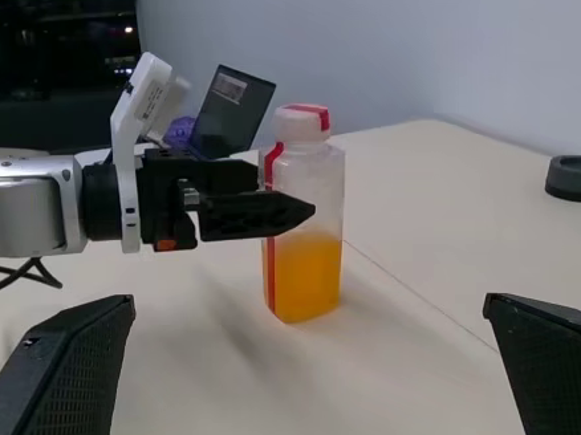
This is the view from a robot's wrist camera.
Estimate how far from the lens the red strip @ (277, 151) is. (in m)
Approx. 0.342 m
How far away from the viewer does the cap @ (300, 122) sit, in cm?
Approx. 33.1 cm
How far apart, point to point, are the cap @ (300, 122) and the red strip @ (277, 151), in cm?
Approx. 2.4 cm
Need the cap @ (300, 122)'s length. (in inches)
Approx. 1.4 in
